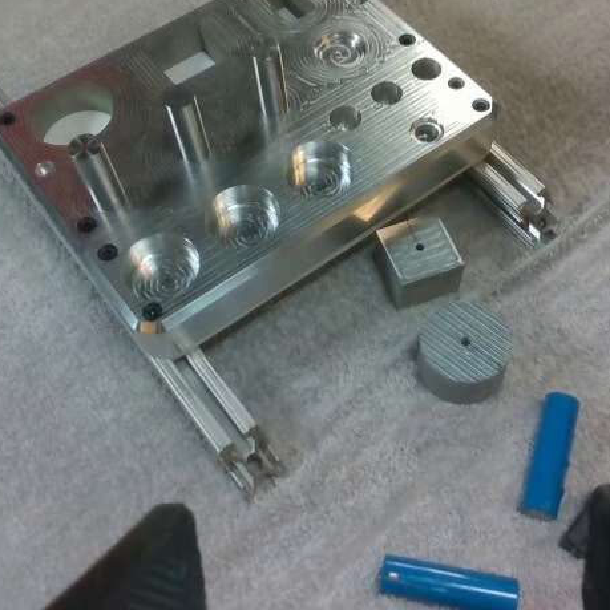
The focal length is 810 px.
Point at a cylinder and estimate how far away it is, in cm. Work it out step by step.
Pixel: (553, 443)
Endpoints: (538, 517), (563, 393)
Span in pixels = √((563 − 538)² + (517 − 393)²) = 126 px
True span ≈ 6.6 cm
Distance from the camera = focal length × true span ÷ span in pixels = 810 × 6.6 ÷ 126 = 42.4 cm
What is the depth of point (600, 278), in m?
0.480
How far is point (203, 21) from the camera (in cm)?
50.9
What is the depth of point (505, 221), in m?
0.498
